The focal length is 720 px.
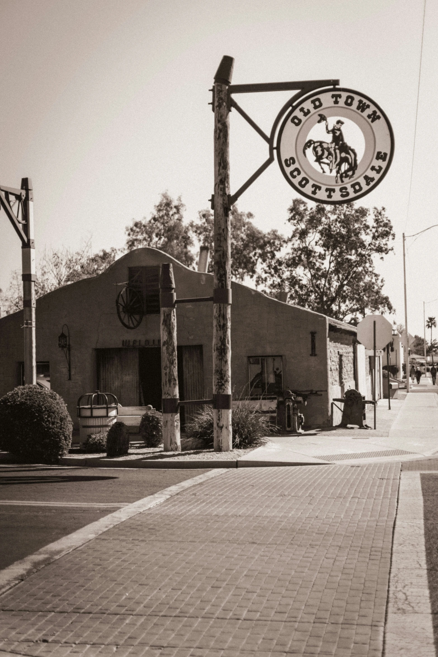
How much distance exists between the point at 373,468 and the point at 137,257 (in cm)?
1017

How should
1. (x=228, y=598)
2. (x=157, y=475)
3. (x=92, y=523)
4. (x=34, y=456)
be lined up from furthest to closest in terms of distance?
(x=34, y=456), (x=157, y=475), (x=92, y=523), (x=228, y=598)

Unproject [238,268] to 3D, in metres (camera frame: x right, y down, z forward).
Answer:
(1.23, -3.80, 45.66)

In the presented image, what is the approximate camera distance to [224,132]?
44.2 ft

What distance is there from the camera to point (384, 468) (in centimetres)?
1155

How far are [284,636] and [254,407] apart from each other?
13.0m

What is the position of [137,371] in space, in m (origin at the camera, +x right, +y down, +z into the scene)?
(-2.23, 1.18, 19.89)

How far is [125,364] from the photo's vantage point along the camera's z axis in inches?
787

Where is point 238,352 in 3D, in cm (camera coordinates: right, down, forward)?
(51, 63, 1900)

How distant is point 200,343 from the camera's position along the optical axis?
19328 mm

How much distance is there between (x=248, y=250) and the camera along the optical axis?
4534 centimetres

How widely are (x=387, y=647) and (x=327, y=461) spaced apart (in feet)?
26.9

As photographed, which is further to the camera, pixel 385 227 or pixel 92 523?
pixel 385 227

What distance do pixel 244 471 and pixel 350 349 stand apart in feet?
43.4

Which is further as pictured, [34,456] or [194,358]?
[194,358]

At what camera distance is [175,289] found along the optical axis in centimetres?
1930

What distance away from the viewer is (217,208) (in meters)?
13.5

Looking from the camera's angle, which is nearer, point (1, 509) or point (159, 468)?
point (1, 509)

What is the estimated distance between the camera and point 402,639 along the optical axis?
440 centimetres

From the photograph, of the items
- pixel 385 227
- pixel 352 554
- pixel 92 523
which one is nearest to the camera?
pixel 352 554

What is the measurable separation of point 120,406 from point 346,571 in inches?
444

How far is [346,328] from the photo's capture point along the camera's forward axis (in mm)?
21500

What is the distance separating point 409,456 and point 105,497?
20.7 ft
